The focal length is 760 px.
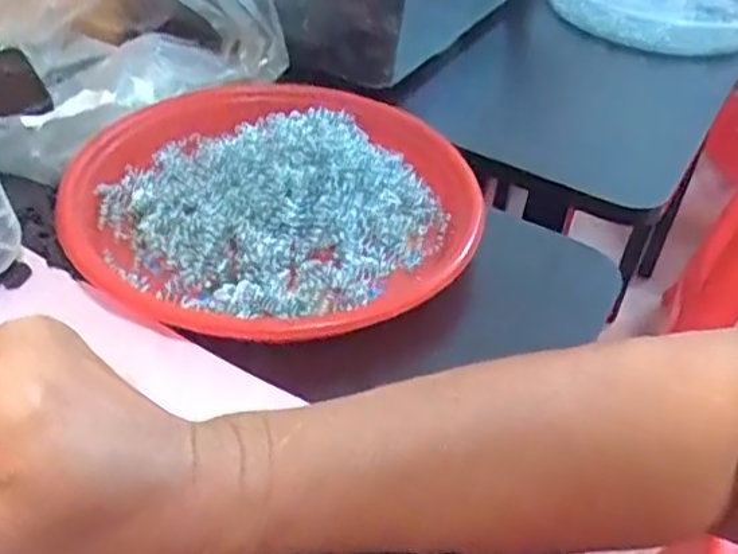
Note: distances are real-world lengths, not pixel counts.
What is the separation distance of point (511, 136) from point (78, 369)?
3.078ft

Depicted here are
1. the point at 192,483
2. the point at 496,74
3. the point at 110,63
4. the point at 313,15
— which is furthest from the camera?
the point at 496,74

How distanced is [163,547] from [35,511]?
4.3 centimetres

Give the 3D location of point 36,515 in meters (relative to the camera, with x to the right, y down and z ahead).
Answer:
(-0.090, 0.064, 0.205)

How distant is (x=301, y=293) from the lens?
1.322 ft

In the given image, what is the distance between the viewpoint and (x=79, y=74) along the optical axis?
54.1 centimetres

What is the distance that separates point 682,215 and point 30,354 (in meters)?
1.641

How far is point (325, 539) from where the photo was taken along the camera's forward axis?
0.835ft

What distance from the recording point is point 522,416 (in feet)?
0.912

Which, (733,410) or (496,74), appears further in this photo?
(496,74)

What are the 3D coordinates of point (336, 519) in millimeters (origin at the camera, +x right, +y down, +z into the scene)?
(-11, 81, 253)

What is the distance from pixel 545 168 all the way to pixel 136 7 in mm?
684

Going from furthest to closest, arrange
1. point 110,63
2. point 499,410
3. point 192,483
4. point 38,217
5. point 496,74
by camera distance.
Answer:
point 496,74, point 110,63, point 38,217, point 499,410, point 192,483

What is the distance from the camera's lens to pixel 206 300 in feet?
1.301

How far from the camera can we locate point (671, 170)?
3.499 feet

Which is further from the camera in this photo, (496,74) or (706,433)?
(496,74)

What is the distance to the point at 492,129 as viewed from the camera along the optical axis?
3.568 feet

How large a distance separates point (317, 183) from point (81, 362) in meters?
0.233

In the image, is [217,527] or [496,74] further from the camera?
[496,74]

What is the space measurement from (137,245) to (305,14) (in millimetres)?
301

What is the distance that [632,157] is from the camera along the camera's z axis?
104.2 cm

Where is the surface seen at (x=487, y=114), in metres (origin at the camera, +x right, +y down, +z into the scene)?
(0.164, -0.225, 1.052)

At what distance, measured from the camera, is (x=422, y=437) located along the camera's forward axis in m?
0.265
